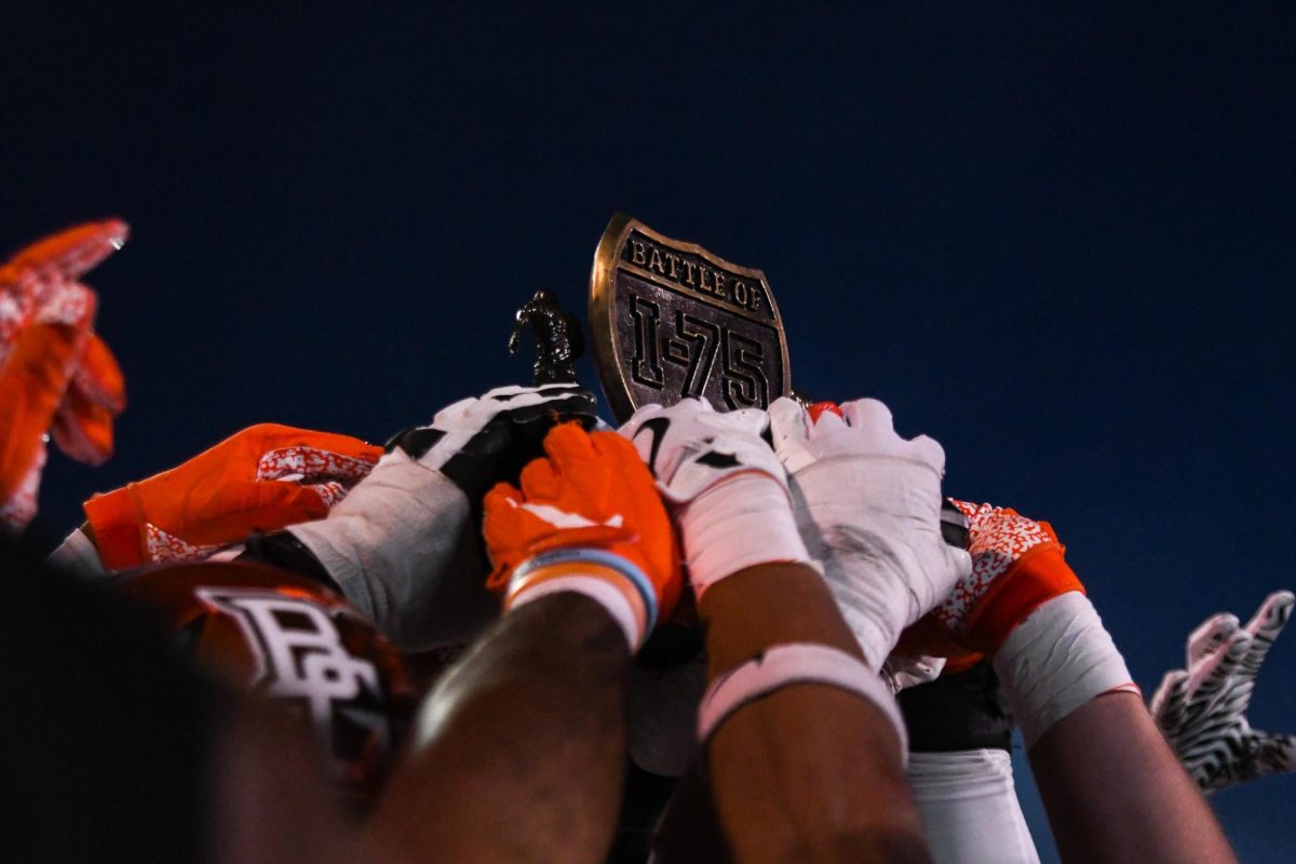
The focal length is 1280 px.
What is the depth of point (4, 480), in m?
0.572
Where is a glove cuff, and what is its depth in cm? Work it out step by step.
Position in the image: (1018, 596)
Opposite edges: (967, 643), (1063, 557)
Size in the image = √((1063 - 967)² + (643 - 557)²) = 129 px
Real size ≈ 8.2 cm
Distance from the camera = focal length × real size / size in the image = 1280 × 8.2 / 129 = 81.4 cm
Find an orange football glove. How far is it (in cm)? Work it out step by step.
Position in the image: (227, 494)
Opposite edges: (95, 538), (380, 447)
Size in the image = √((380 - 95)² + (538 - 447)²) = 299 px
Real size ≈ 20.6 cm
Distance from the camera = focal length × real size / size in the image = 1280 × 20.6 / 299 = 88.2 cm
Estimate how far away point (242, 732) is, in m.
0.363
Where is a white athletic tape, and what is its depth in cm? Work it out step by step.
Position in the image: (788, 674)
Opposite edges: (707, 689), (883, 682)
Size in the image = √((883 - 707)² + (689 - 682)²) = 176 px
Real size ≈ 7.5 cm
Distance from the camera = focal length × real size / size in the image = 1280 × 7.5 / 176 = 54.5 cm
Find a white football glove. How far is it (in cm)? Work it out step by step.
Position in the image: (435, 512)
Opposite edges: (363, 610), (547, 385)
Size in the image = √((547 - 363)² + (610 - 385)²) = 291 px
Real size ≈ 16.4 cm
Distance from the camera = focal length × real size / size in the image = 1280 × 16.4 / 291 = 72.1 cm
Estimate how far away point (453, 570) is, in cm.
71.6
